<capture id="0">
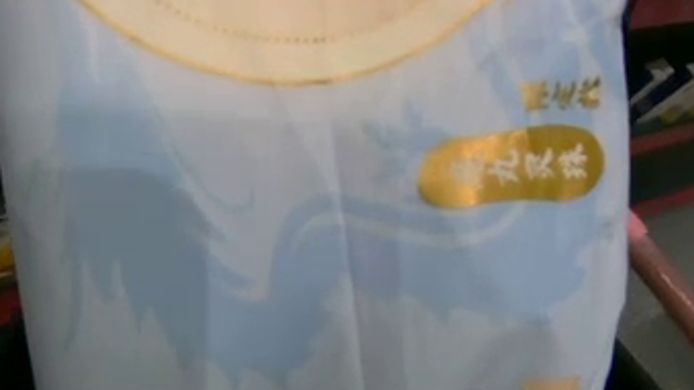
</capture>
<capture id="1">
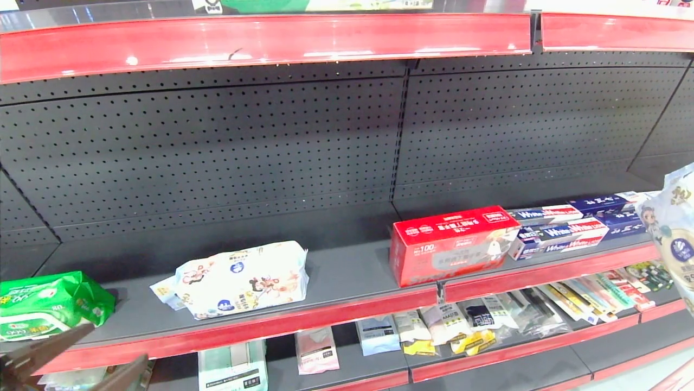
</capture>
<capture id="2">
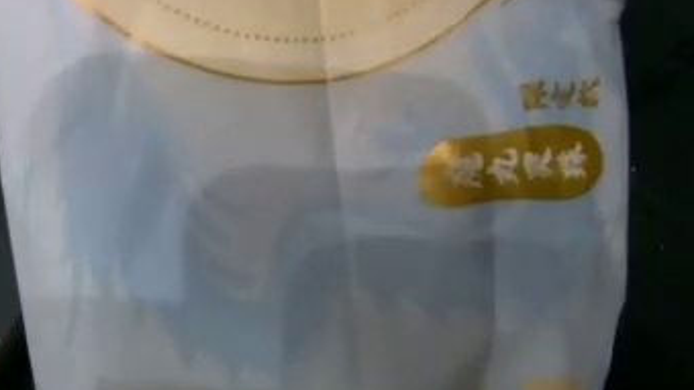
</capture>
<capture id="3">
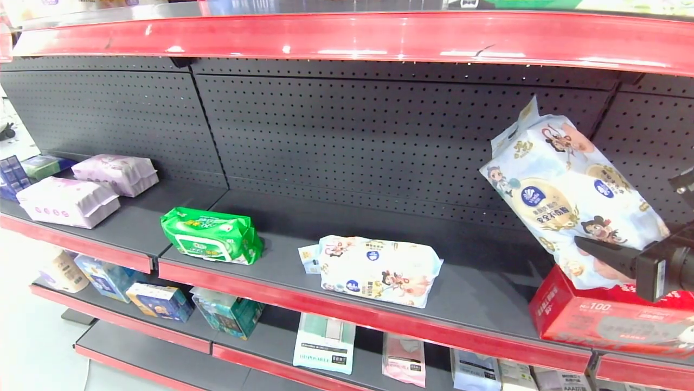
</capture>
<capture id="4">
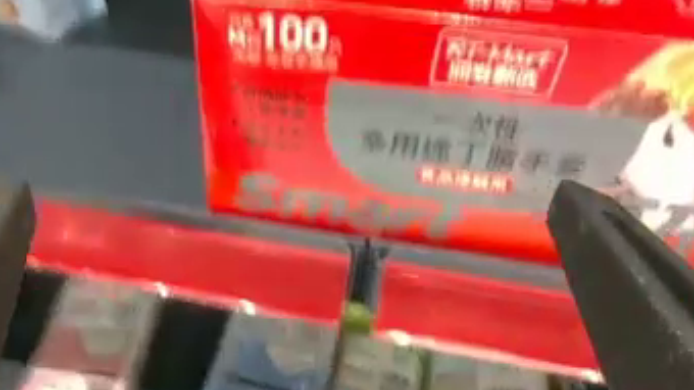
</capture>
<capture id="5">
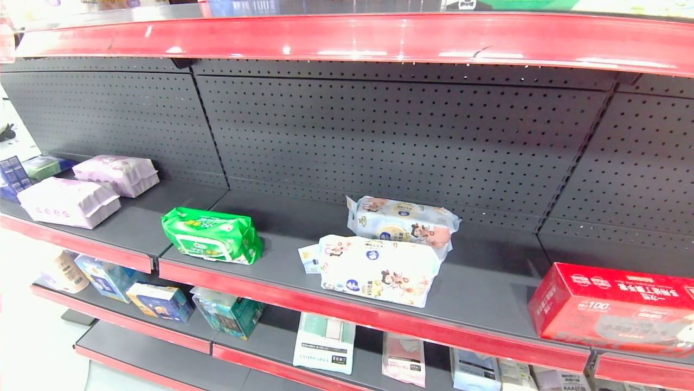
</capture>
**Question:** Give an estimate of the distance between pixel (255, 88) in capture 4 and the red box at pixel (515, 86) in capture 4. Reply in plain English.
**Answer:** Approximately 0.10 m.

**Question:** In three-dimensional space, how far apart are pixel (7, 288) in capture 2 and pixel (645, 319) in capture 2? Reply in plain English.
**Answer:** ~0.36 m

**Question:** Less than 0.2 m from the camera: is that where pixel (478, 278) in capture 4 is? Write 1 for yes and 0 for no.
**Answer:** 0

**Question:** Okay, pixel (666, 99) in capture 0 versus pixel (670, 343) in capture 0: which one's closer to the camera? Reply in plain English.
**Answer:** Pixel (666, 99) in capture 0 is nearer.

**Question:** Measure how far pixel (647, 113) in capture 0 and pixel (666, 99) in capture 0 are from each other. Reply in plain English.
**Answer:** The distance is about 0.03 m.

